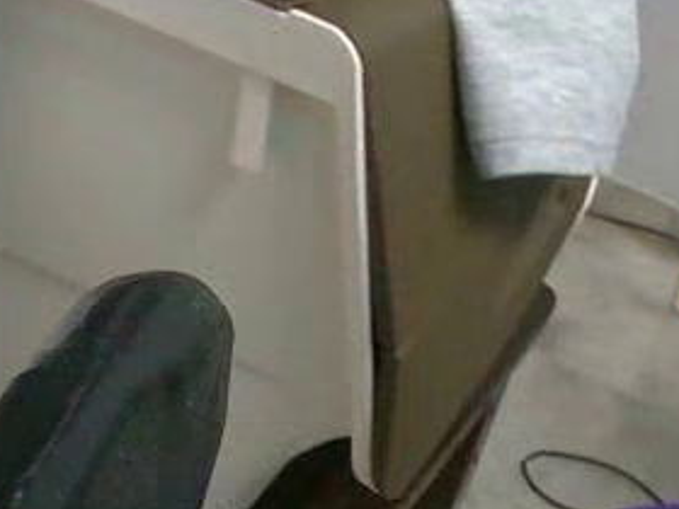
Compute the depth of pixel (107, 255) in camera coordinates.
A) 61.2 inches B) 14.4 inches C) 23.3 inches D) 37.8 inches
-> B
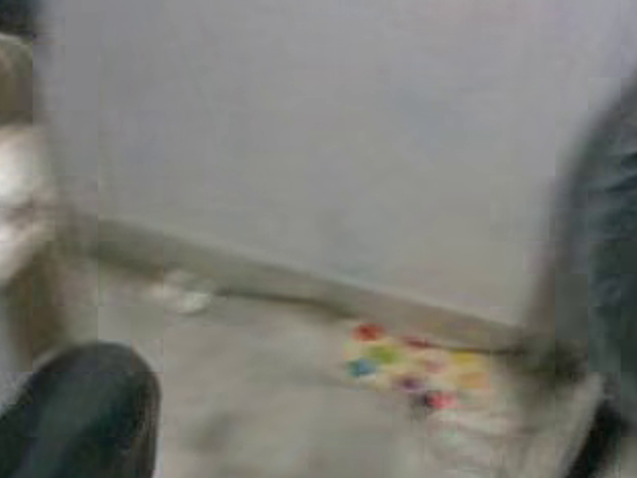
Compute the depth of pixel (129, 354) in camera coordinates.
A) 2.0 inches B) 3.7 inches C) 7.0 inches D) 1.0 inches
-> B
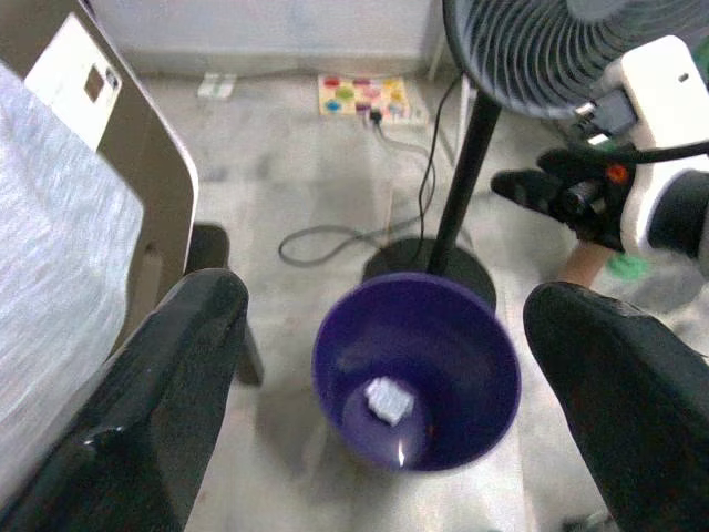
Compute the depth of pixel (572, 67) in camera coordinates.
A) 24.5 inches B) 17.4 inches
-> B
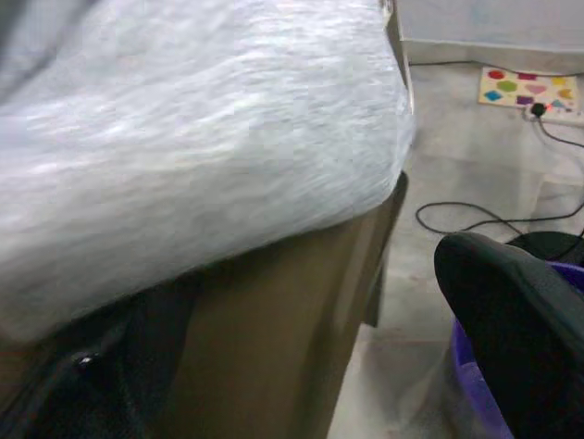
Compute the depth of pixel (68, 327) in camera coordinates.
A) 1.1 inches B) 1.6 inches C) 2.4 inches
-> C
